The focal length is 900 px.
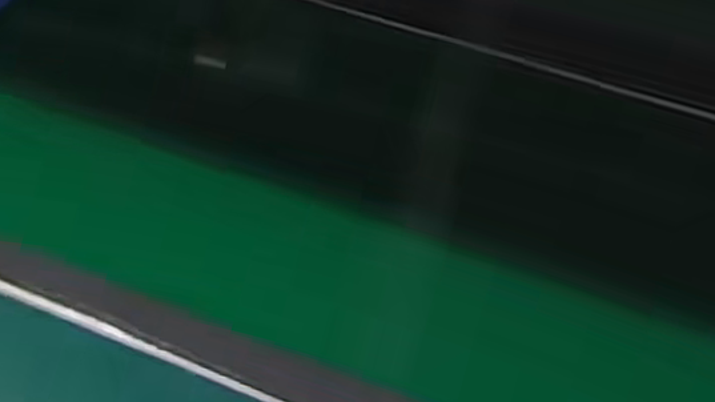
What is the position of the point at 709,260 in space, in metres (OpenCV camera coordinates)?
(0.284, 0.045, 0.822)

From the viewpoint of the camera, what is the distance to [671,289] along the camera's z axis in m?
0.834

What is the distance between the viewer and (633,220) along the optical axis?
829mm

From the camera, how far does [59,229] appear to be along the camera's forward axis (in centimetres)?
73.9

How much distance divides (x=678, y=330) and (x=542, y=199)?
0.502 feet

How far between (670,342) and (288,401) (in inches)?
14.57

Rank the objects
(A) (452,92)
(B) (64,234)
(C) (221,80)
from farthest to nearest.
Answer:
(C) (221,80), (A) (452,92), (B) (64,234)

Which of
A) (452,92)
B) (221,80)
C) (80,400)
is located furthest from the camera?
(221,80)

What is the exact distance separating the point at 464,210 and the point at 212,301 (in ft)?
0.789

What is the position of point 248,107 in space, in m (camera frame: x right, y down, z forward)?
(-0.127, -0.109, 1.036)

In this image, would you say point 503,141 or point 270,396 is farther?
point 503,141

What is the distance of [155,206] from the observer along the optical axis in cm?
79.3

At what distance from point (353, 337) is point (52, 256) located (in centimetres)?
28.4

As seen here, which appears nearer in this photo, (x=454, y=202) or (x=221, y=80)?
(x=454, y=202)

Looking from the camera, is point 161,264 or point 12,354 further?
point 161,264

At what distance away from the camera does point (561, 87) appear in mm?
810

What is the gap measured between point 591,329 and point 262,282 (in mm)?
288

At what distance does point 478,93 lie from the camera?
32.17 inches

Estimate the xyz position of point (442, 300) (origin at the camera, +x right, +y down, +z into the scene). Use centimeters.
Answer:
(7.3, 8.8, 85.5)

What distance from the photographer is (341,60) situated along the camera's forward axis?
1052mm

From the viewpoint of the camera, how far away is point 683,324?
0.840 metres

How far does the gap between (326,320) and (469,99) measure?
0.238m

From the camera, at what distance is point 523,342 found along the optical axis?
85.7cm
